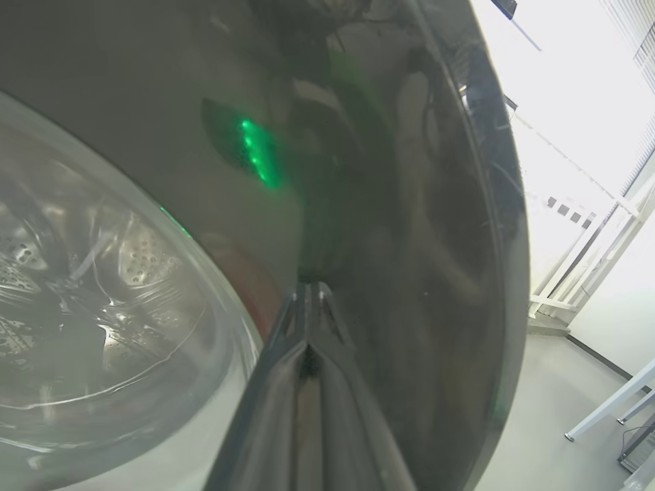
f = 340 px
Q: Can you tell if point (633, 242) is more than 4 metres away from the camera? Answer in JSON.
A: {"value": false}
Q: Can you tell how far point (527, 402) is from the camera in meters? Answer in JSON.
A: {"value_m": 1.45}
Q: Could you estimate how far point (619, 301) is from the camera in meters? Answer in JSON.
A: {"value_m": 2.32}
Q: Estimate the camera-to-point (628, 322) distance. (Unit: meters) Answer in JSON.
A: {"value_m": 2.28}
